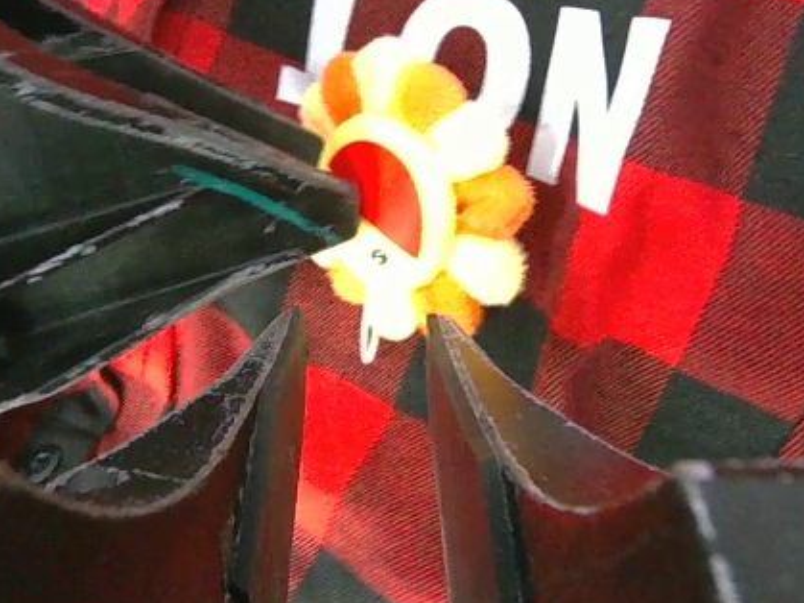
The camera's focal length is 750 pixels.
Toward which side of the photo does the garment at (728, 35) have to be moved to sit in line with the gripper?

left

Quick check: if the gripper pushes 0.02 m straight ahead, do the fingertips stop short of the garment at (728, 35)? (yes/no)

Yes

